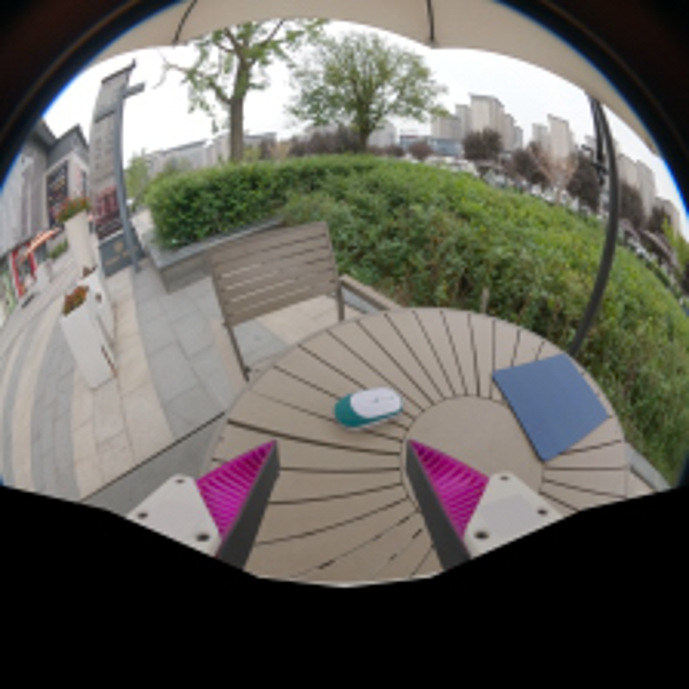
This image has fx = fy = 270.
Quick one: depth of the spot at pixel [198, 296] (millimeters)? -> 2266 millimeters from the camera.
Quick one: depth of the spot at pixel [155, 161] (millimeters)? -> 3182 millimeters from the camera.
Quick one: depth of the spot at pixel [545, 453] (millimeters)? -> 305 millimeters from the camera.
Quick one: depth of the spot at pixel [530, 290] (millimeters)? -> 1291 millimeters from the camera.
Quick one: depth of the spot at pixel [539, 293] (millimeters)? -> 1223 millimeters from the camera.
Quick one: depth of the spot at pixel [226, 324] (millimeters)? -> 871 millimeters from the camera.
